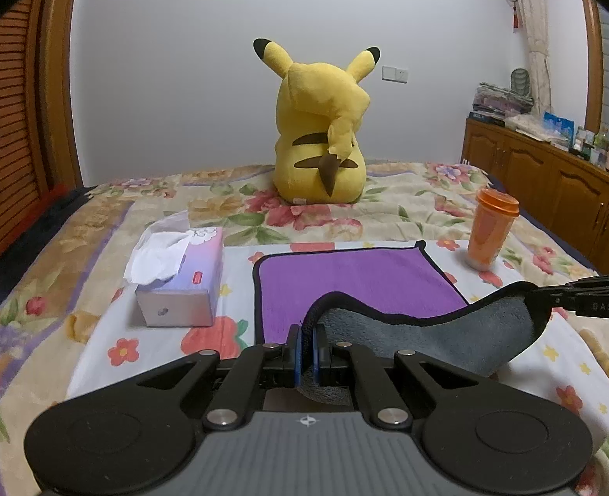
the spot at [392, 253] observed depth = 18.4 inches
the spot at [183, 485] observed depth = 1.3 inches
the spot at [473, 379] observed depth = 2.6 inches
